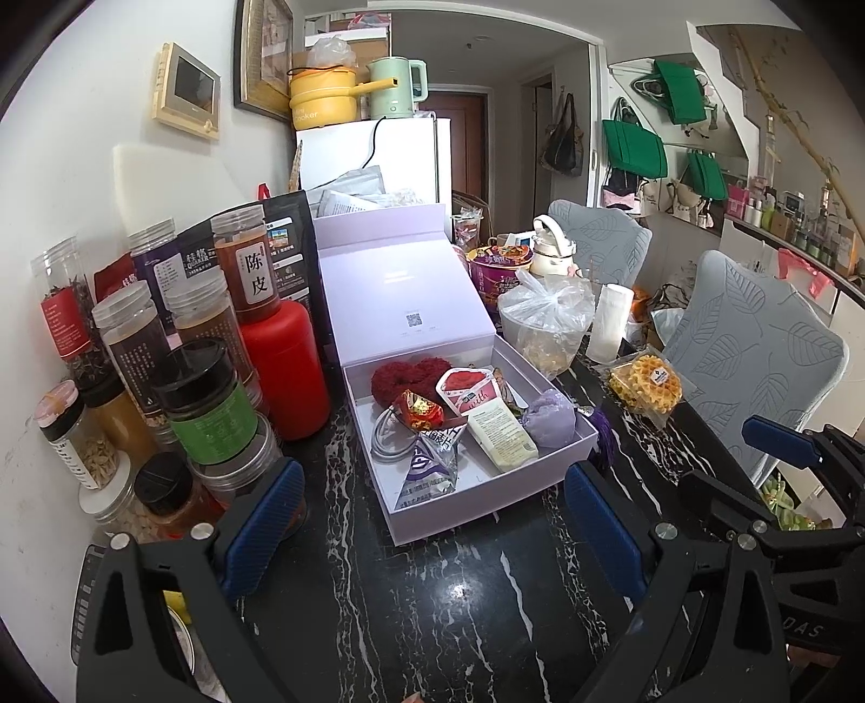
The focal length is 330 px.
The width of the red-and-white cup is 7.1 cm.
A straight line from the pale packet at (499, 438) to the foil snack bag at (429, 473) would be 8.8 cm long.
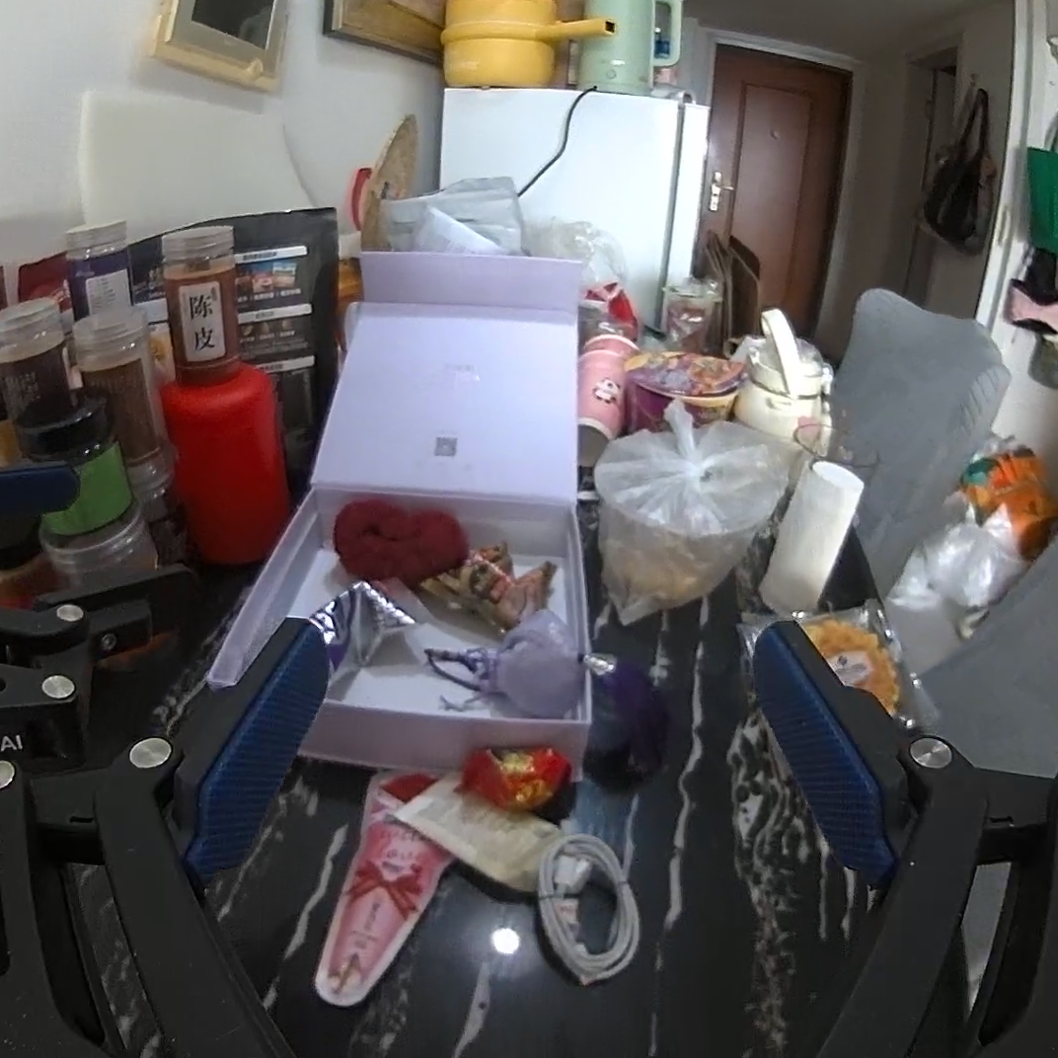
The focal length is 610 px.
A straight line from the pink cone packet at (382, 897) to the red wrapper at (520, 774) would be 10.0 cm long.
